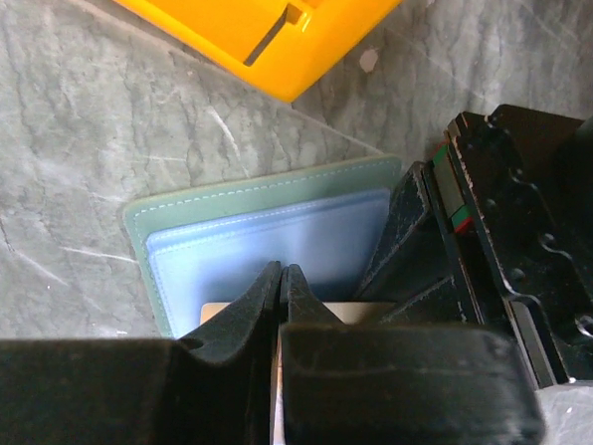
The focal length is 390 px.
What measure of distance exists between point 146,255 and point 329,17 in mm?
106

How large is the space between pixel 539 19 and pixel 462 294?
122 millimetres

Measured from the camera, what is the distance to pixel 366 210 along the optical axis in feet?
0.534

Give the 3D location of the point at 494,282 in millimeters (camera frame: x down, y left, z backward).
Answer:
(14, -46, -90)

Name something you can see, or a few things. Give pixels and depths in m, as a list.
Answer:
- card holder (230, 198): 0.145 m

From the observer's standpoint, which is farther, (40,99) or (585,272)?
(40,99)

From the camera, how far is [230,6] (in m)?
0.082

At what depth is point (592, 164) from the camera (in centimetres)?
9.5

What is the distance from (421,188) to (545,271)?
47mm

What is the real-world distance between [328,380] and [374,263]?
0.443ft

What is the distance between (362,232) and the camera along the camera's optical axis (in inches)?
6.53

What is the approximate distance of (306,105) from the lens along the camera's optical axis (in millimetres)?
139

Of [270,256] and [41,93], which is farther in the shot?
[270,256]

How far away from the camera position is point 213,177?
0.141 metres

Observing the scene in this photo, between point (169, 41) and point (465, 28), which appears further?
point (465, 28)

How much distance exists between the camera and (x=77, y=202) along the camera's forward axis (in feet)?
0.432

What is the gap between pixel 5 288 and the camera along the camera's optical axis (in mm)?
137

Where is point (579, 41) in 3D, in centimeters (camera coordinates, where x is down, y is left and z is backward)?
(-7.4, -11.6, -15.8)
